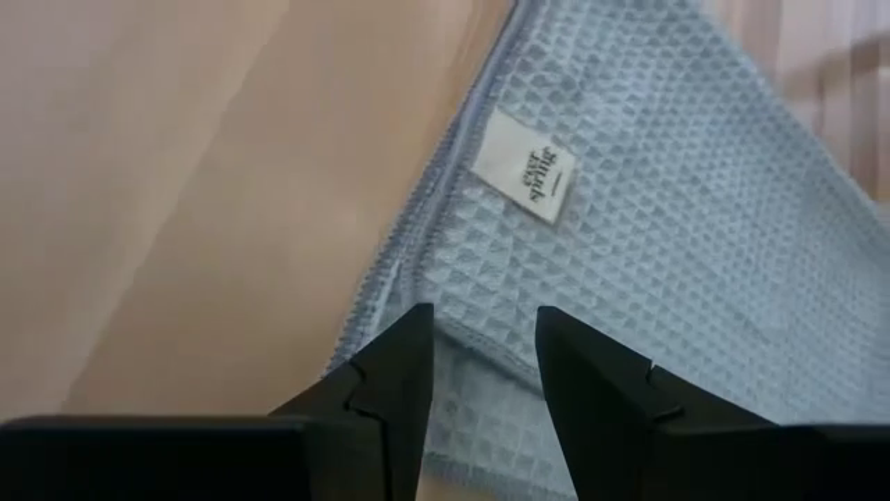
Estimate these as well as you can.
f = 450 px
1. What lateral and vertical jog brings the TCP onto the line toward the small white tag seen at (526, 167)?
13 mm to the right and 33 mm up to line up with the small white tag seen at (526, 167).
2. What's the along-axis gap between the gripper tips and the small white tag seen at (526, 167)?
The small white tag seen at (526, 167): 42 mm.
